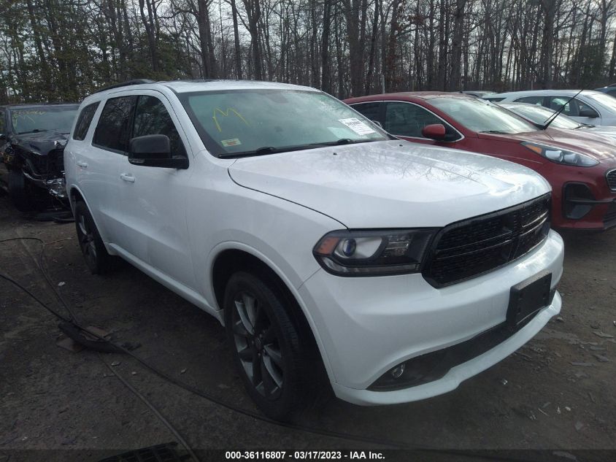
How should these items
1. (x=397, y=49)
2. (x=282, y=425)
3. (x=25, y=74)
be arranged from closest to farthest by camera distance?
(x=282, y=425) < (x=25, y=74) < (x=397, y=49)

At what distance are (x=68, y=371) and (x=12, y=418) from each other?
1.58 ft

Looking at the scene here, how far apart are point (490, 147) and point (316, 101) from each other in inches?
88.4

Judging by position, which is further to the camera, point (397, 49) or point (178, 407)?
point (397, 49)

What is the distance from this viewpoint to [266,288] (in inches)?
88.9

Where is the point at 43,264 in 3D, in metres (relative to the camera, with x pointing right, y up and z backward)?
(-2.98, -0.38, -5.33)

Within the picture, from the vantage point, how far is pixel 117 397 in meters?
2.79

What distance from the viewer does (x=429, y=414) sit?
98.7 inches

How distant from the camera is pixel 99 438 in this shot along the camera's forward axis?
8.04ft

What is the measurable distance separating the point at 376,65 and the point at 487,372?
2749 centimetres

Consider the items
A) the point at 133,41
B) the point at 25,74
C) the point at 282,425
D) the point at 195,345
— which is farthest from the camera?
the point at 133,41

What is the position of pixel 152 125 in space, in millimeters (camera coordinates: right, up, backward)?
(-1122, 765, -3417)

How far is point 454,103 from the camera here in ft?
18.8

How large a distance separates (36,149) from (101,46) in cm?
1367

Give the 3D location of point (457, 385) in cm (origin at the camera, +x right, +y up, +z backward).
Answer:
(65, -67, -205)

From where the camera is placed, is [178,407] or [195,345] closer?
[178,407]

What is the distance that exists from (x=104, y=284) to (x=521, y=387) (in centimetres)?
379

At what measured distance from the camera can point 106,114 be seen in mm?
4279

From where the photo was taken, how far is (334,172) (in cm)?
244

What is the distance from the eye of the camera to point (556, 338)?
3186mm

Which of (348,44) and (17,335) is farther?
(348,44)

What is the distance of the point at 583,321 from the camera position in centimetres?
340

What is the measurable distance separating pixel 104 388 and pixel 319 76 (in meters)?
31.4
